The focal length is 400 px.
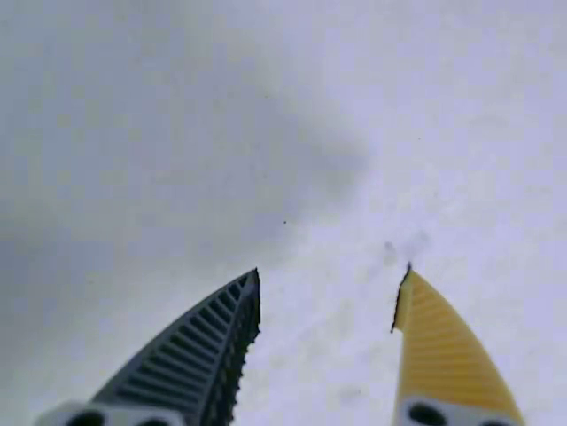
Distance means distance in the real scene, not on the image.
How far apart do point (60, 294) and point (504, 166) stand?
17.8 cm

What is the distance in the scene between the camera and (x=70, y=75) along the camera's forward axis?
139mm

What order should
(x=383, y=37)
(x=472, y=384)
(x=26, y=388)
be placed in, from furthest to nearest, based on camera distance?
(x=383, y=37)
(x=26, y=388)
(x=472, y=384)

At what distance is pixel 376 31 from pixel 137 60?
9.1cm

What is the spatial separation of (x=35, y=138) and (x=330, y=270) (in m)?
0.115

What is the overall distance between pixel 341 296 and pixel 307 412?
0.149 feet

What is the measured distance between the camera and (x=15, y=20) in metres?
0.136

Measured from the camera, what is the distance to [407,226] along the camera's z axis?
161mm

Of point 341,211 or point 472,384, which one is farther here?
point 341,211

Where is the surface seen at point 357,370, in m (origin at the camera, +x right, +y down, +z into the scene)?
(0.029, 0.061, 0.157)

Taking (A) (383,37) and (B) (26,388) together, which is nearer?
(B) (26,388)

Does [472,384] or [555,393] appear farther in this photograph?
[555,393]

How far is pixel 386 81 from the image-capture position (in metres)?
0.159

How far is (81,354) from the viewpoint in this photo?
0.139 meters

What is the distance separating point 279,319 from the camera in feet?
0.497

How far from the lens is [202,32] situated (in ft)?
0.482

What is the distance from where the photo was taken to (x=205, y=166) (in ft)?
0.481

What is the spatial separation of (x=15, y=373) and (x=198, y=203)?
8.4 cm

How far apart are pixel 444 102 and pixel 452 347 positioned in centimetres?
10.6

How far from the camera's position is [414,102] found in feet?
0.530

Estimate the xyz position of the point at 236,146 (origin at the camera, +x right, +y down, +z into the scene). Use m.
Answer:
(-0.018, -0.025, 0.149)

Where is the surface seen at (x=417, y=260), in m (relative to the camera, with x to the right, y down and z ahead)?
(0.054, 0.019, 0.161)

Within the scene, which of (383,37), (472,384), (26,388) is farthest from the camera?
(383,37)
